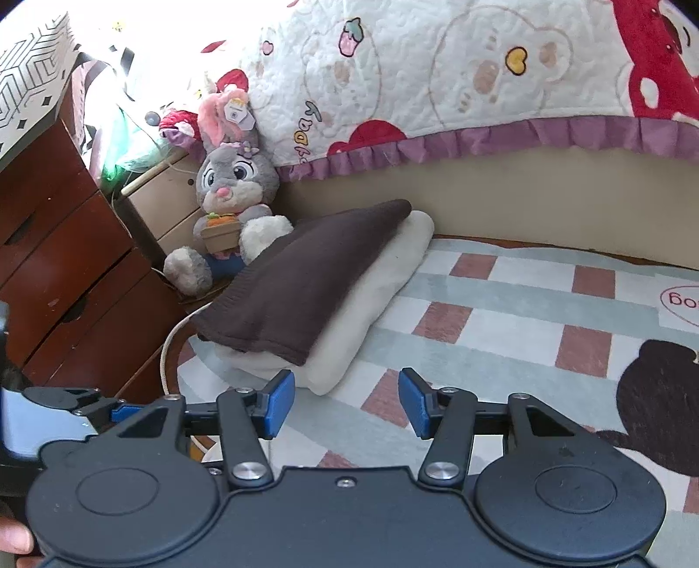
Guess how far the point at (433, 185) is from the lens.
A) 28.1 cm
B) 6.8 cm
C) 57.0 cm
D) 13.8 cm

C)

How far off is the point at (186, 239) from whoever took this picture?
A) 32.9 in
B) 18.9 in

A)

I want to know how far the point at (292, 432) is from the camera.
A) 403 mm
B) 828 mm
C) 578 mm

A)

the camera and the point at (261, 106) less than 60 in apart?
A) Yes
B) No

A)

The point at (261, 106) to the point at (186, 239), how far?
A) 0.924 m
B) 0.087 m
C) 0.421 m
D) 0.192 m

C)

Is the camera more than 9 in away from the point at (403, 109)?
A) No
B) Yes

B)

